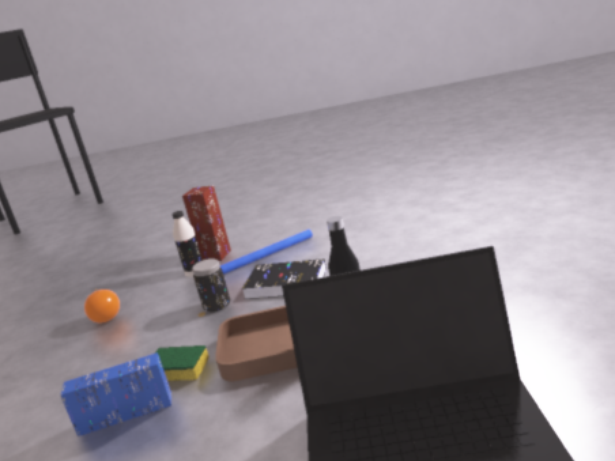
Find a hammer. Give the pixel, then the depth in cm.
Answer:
(266, 252), 144.3 cm

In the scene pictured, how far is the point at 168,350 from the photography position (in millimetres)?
1042

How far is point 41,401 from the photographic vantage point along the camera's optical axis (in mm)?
1014

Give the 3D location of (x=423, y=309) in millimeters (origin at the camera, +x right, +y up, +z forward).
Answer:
(178, -121, 818)

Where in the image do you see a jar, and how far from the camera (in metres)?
(211, 284), 1.188 metres

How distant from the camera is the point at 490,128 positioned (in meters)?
2.26

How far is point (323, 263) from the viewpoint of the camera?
4.243ft

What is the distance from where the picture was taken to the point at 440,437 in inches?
28.99

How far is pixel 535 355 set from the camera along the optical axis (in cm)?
87.2

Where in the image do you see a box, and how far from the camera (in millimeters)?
[116, 395], 892 millimeters

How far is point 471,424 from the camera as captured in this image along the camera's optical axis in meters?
0.74

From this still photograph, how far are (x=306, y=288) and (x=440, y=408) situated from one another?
26.2 centimetres

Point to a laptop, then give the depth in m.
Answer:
(422,403), 0.801 m

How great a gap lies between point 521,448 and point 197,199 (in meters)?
1.00

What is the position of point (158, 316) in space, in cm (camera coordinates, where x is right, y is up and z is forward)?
(-36.1, -20.7, 125.3)

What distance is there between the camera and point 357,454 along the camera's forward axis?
733 mm

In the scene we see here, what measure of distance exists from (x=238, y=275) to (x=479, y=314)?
2.359 feet

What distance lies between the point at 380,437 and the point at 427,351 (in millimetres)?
149
